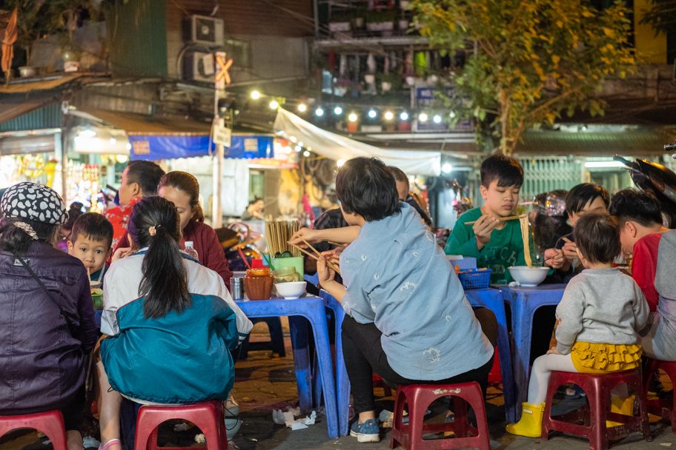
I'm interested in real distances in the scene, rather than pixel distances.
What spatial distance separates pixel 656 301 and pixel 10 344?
140 inches

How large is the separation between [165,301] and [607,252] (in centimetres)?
232

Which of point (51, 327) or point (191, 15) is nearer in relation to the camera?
point (51, 327)

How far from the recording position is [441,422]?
3.63 m

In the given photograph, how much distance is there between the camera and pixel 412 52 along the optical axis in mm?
15234

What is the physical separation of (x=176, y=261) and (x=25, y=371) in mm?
822

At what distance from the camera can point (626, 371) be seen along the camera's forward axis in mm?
3305

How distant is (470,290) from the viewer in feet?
12.0

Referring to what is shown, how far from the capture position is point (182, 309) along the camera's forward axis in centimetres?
272

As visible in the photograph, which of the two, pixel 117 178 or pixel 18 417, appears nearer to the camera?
pixel 18 417

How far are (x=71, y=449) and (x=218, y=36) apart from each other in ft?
43.1

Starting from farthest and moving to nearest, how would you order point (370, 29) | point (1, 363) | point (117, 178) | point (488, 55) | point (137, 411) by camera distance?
1. point (370, 29)
2. point (117, 178)
3. point (488, 55)
4. point (137, 411)
5. point (1, 363)

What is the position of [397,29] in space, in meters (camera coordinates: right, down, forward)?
(1.56, -5.10, 15.40)

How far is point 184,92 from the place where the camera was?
44.9 feet

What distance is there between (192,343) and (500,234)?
8.07 ft

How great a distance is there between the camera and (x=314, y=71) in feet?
52.9

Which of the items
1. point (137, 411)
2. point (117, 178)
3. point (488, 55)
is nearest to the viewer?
point (137, 411)

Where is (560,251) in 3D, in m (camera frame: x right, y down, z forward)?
(1.52, 0.18, 4.03)

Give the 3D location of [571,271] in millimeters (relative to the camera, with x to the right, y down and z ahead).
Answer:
(1778, 358, 4488)

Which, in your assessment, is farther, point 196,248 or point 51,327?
point 196,248

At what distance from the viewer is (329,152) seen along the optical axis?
1159 cm

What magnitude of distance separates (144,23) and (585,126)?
1061cm

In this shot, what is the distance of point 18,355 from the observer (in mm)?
2666
